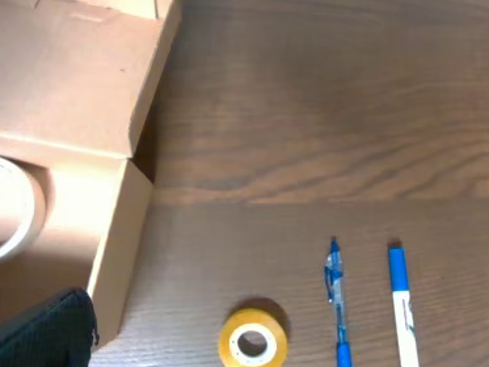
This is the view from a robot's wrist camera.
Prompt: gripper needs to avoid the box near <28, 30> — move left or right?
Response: right

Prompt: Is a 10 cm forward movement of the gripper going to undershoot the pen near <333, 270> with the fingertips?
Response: yes

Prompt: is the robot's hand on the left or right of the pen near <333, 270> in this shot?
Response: left

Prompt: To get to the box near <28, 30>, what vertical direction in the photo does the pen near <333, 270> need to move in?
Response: up

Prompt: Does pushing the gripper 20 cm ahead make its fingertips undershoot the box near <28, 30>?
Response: yes

